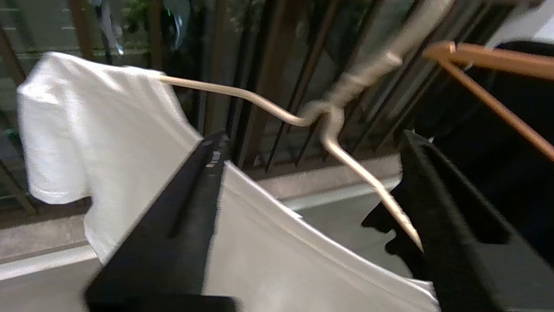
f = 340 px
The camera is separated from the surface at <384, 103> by 1239 millimeters.
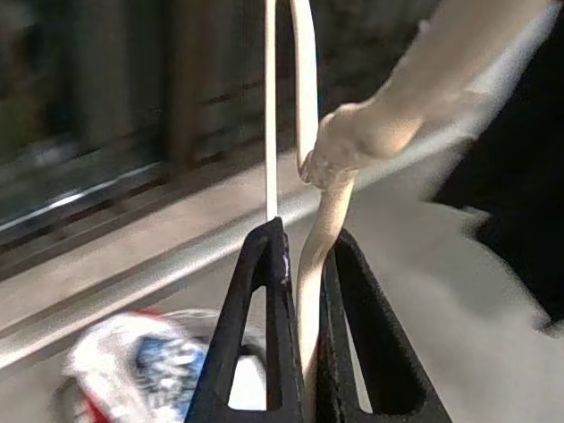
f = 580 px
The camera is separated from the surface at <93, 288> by 1146 millimeters.
